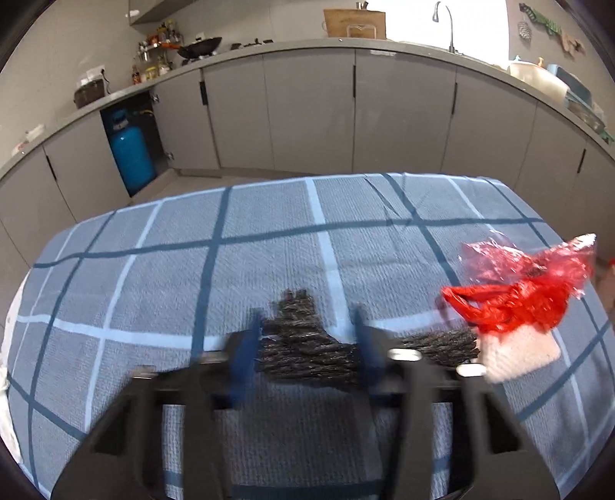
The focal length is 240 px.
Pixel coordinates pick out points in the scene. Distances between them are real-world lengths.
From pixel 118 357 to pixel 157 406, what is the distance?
5.19 inches

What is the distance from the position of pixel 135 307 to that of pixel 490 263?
310mm

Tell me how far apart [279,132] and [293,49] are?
43.8 centimetres

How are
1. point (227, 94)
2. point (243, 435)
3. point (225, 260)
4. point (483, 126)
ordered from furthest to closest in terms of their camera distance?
1. point (227, 94)
2. point (483, 126)
3. point (225, 260)
4. point (243, 435)

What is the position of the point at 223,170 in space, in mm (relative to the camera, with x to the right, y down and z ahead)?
(-510, -512, 1366)

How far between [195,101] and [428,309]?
4.758 feet

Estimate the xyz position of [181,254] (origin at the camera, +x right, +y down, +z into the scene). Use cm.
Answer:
(-12.1, 0.1, 21.3)

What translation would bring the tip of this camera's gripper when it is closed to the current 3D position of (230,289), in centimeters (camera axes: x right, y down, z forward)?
(-5.8, -0.6, 5.1)

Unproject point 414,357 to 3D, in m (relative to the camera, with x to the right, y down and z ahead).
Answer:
(0.041, 0.039, 0.075)

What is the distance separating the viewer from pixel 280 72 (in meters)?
0.847

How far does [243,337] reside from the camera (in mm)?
90

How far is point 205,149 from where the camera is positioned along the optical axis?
1276 mm

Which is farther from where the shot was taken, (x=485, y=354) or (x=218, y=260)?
(x=218, y=260)

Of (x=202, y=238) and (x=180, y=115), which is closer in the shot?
(x=202, y=238)

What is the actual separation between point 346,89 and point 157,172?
1.418 metres

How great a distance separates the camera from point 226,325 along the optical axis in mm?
159

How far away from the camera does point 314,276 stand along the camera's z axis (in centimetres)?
18.3

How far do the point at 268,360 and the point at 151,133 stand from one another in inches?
72.21

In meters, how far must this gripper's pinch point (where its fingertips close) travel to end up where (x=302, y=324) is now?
0.008

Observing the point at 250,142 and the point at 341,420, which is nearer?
the point at 341,420

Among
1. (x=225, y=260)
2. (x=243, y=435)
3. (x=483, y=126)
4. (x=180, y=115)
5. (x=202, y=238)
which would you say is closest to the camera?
(x=243, y=435)

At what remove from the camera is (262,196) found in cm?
27.1

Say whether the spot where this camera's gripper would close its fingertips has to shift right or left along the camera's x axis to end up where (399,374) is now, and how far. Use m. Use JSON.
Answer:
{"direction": "right", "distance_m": 0.034}

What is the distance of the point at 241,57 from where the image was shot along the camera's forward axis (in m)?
0.821

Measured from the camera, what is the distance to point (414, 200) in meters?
0.253

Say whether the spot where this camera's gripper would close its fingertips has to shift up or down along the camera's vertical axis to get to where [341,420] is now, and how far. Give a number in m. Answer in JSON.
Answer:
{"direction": "down", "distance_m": 0.059}

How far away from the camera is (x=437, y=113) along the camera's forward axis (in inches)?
29.49
